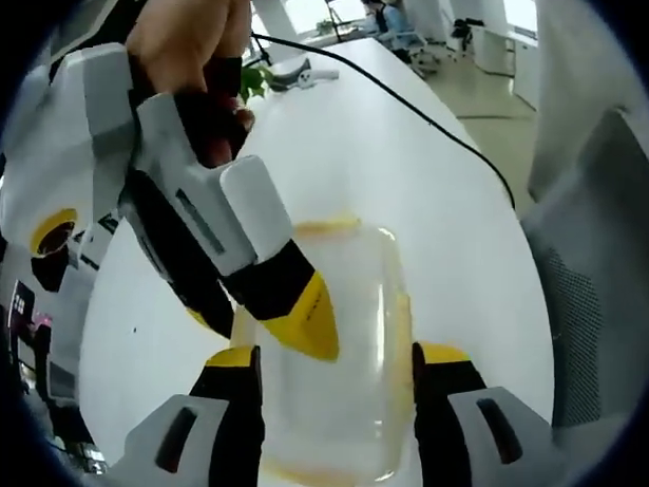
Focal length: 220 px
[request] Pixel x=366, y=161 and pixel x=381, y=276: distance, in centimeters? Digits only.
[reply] 17.5
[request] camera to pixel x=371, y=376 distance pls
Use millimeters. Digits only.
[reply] 160
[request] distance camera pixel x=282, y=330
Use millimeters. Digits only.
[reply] 77
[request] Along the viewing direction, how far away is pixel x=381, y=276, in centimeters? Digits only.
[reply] 20.5
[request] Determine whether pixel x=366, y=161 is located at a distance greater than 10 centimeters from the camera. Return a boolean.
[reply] true
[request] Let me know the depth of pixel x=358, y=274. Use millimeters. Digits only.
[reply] 214
